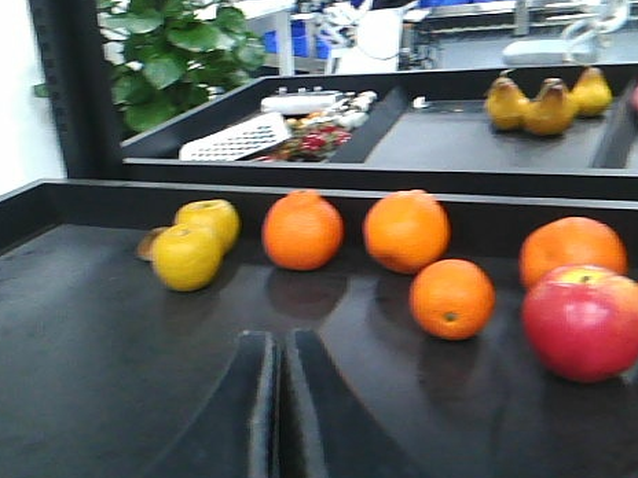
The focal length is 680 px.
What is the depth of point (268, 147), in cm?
123.9
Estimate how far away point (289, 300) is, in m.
0.767
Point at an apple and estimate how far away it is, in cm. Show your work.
Position in the image: (586, 316)
Endpoints: (567, 267), (609, 377)
Apparent size = √((609 − 567)² + (377 − 267)²) = 118 px
Real size ≈ 9.3 cm
Distance = focal length × real size / apparent size = 680 × 9.3 / 118 = 53.6 cm
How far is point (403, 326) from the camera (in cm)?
68.7
